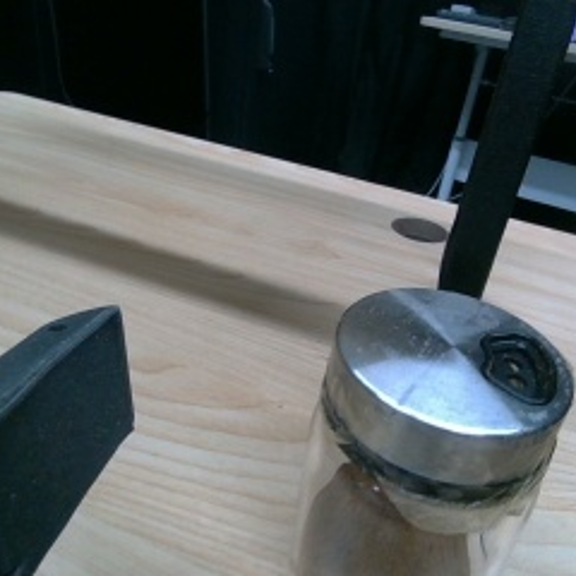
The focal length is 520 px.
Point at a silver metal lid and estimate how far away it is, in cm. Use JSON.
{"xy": [447, 385], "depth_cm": 10.9}
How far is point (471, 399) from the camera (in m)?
0.11
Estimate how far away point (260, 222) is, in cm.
41.4
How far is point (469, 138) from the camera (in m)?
1.78
